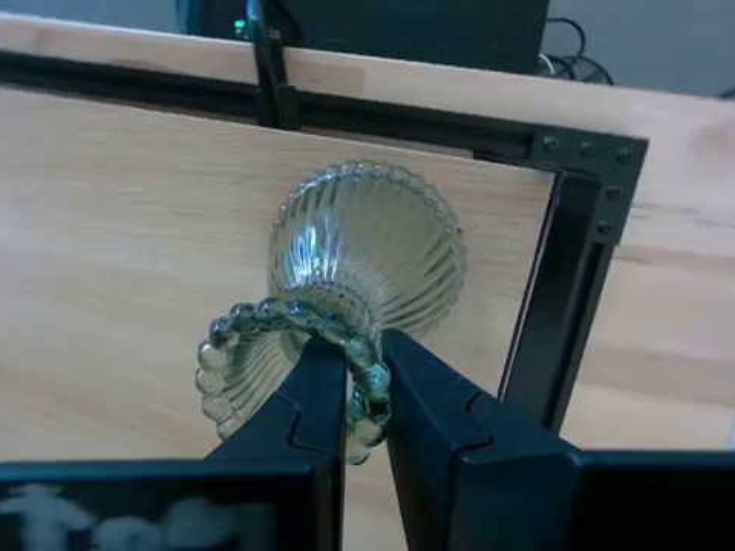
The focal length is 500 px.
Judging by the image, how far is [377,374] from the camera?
0.09 meters

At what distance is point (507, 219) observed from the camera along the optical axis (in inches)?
6.64

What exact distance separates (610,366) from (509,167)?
87 mm

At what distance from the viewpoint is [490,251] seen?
171mm

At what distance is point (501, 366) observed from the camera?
0.17m

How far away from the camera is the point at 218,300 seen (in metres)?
0.18

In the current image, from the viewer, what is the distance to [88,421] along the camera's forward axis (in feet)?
0.64

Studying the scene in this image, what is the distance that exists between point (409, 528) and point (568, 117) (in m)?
0.15

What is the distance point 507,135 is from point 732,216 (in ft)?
0.28

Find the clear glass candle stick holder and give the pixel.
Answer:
(349, 283)

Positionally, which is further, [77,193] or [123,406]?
[123,406]

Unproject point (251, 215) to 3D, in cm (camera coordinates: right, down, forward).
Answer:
(-3.9, -2.1, 16.6)

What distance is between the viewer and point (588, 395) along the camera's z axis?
0.20 meters

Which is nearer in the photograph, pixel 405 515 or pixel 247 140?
pixel 405 515

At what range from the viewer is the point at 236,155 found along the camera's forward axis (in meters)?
0.16

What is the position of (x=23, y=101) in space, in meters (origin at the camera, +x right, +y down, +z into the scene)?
(-0.118, -0.060, 0.159)

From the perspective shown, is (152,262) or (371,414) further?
(152,262)

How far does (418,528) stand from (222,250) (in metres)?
0.12
